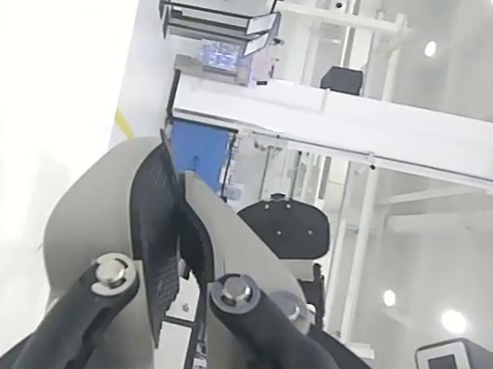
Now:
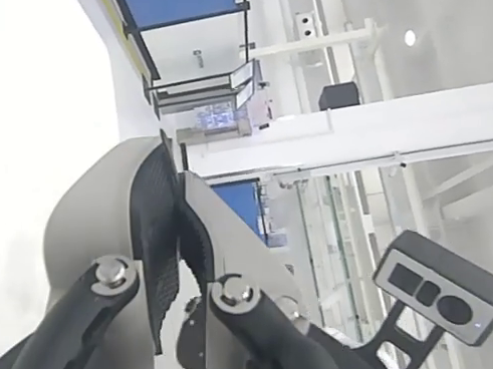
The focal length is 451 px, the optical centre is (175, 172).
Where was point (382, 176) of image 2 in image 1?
[348, 170]
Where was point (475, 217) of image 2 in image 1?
[412, 234]
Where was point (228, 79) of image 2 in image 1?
[246, 23]
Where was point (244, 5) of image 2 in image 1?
out of view
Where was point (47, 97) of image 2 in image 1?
out of view
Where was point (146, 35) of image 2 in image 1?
out of view
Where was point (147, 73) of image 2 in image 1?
out of view
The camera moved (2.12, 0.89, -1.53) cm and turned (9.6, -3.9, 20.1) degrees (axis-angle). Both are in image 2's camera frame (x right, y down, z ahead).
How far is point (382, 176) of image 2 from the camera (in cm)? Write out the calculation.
Same point in image 1: (348, 170)
Lens distortion: small
With the camera's turn undone = (348, 170) rotated by (-9.6, 3.9, -20.1) degrees = (386, 179)
Parallax in x = 386 - 382 = 4 px, too small to triangulate
Estimated depth ≈ 520.8 cm
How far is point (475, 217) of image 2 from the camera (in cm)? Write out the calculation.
Same point in image 1: (412, 234)
Lens distortion: small
With the camera's turn undone = (412, 234) rotated by (-9.6, 3.9, -20.1) degrees = (479, 218)
Parallax in x = 479 - 475 = 4 px, too small to triangulate
Estimated depth ≈ 458.7 cm
